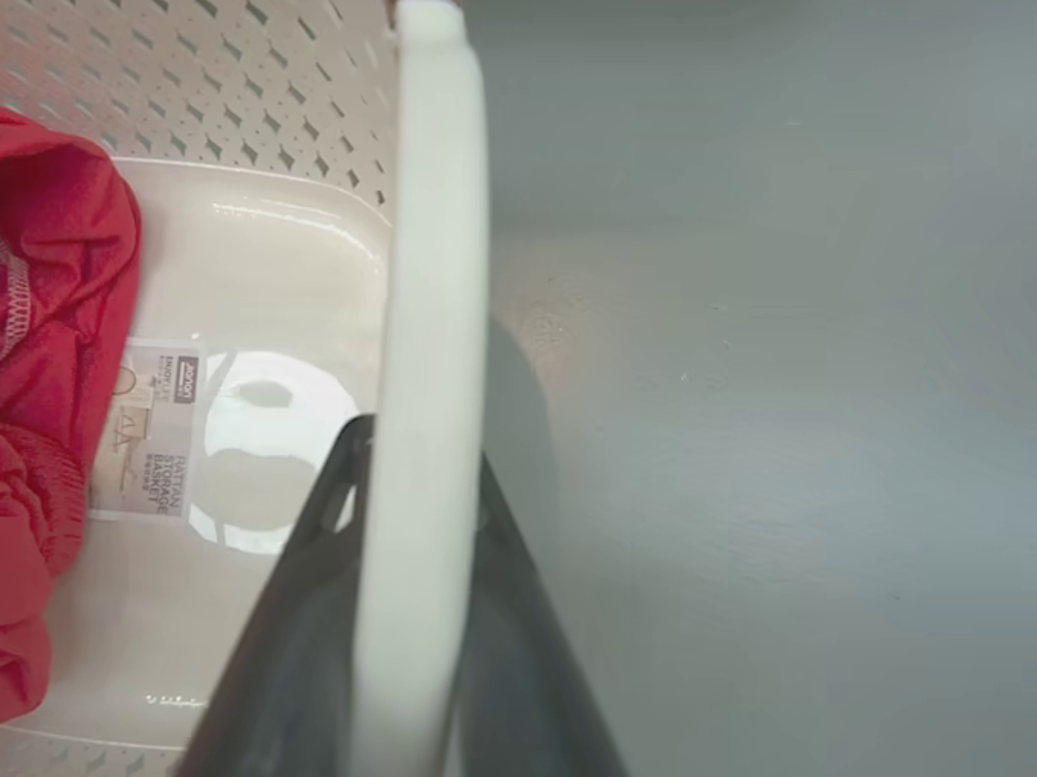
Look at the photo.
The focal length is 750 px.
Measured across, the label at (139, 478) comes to 2.9 centimetres.
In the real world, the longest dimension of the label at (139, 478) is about 5.9 centimetres.
